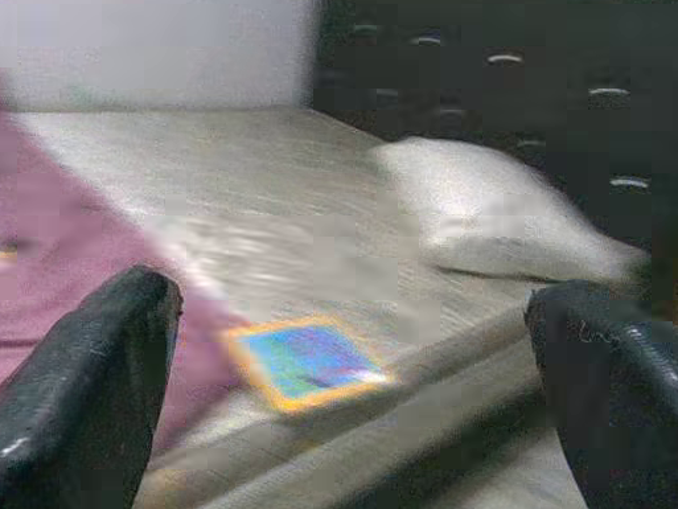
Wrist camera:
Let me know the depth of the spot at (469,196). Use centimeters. 103.7
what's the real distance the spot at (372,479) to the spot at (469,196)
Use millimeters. 540
